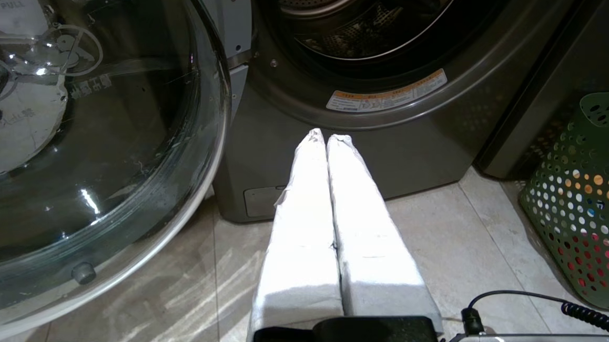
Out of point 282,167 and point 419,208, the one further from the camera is point 419,208.
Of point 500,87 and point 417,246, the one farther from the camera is point 417,246.
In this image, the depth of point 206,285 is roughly 747 mm.
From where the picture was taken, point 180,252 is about 791 mm away.
